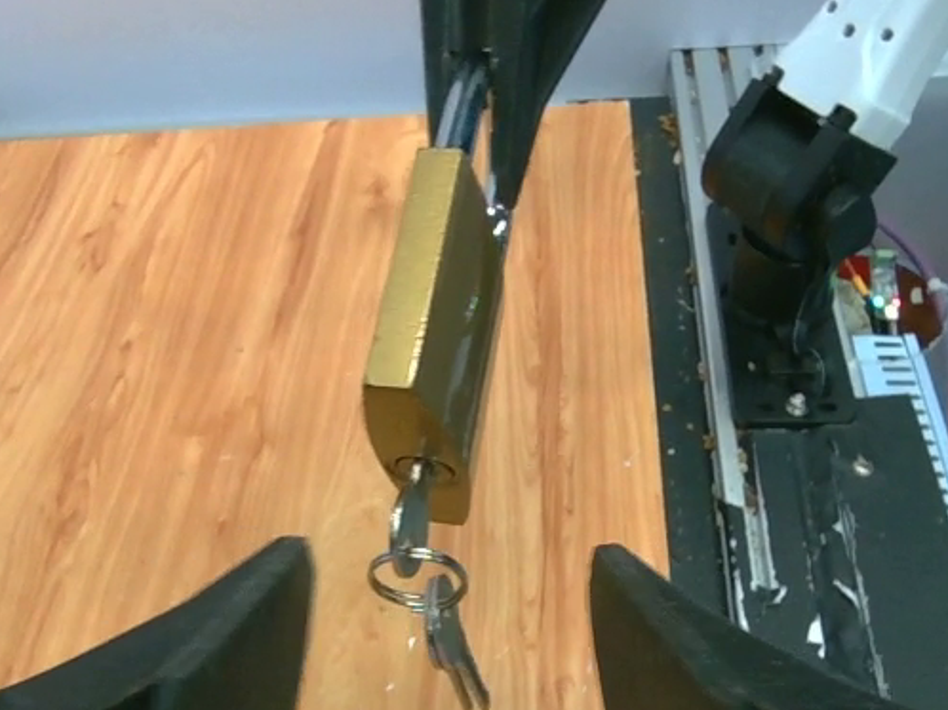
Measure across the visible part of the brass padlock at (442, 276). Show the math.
Physical span ≈ 5.7 cm
Endpoints: (414, 462), (462, 154)
Span in pixels = √((462 − 414)² + (462 − 154)²) = 312 px
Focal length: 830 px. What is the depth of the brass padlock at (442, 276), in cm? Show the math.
Depth = focal length × physical span / span in pixels = 830 × 5.7 / 312 = 15.2 cm
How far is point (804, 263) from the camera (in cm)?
45.6
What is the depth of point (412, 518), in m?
0.16
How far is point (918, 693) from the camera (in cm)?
39.2
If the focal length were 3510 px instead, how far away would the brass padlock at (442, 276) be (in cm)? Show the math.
Depth = focal length × physical span / span in pixels = 3510 × 5.7 / 312 = 64.1 cm
